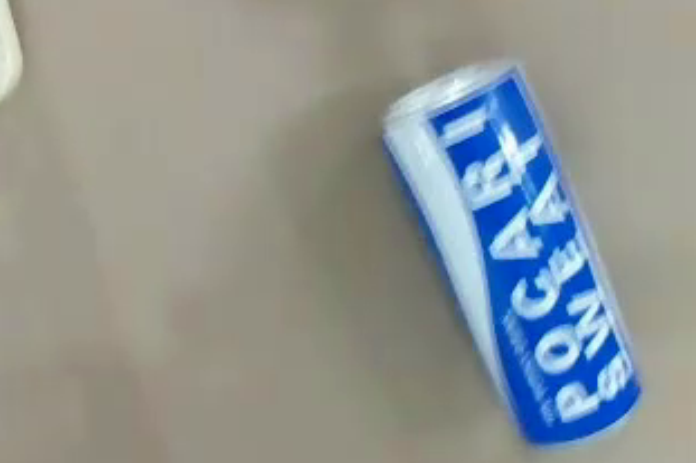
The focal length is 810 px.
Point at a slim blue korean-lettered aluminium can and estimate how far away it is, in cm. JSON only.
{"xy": [468, 144], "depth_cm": 25.0}
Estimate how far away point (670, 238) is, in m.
0.319
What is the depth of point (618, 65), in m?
0.294
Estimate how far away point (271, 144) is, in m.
0.295
